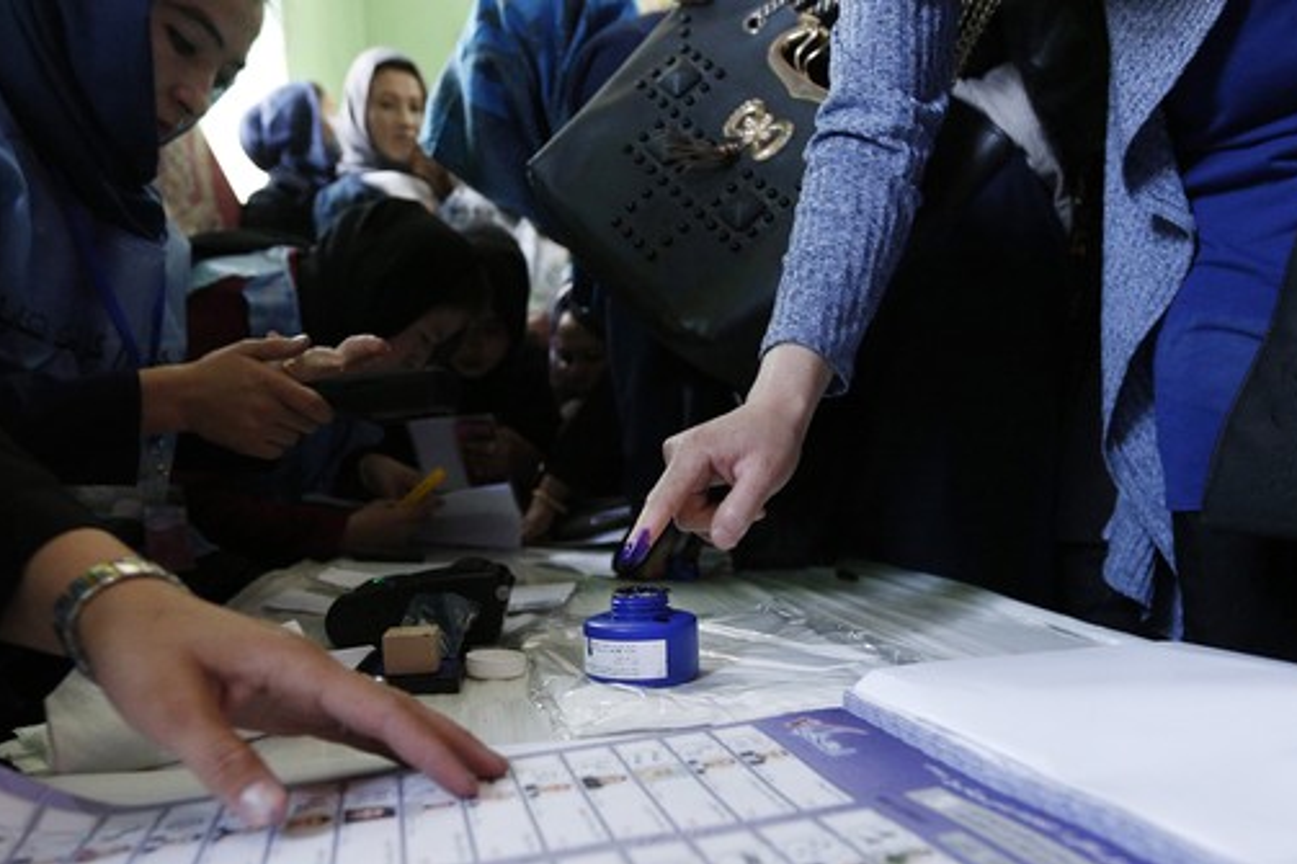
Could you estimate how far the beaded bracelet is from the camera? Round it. 59 centimetres
